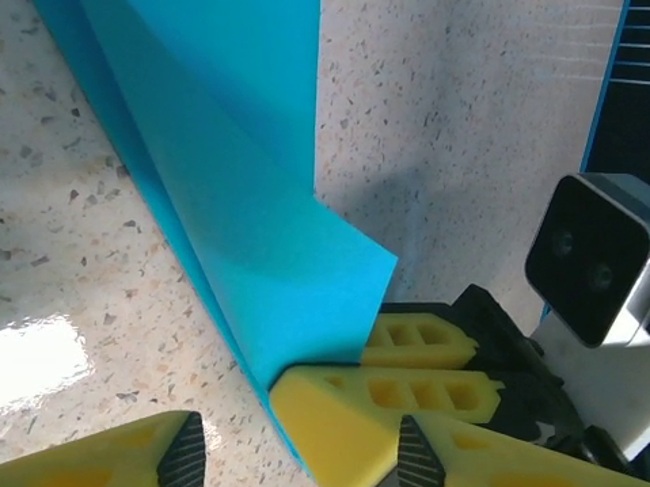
Not the pixel distance, the real one: how far is point column 497, row 246 from point column 592, row 394? -> ~198 millimeters
What's farther from the viewpoint: point column 63, row 426 or point column 588, row 406? -> point column 588, row 406
Report the point-to-point distance between point column 19, row 440 and point column 577, row 42. -> ~432 millimeters
Assess if point column 620, row 425 is at a larger distance from the camera than point column 497, row 246. Return a boolean. -> false
Please report the distance between the lens and point column 577, row 42. -> ~401 millimeters
depth check: point column 19, row 440 vs point column 592, row 394, which is farther -> point column 592, row 394
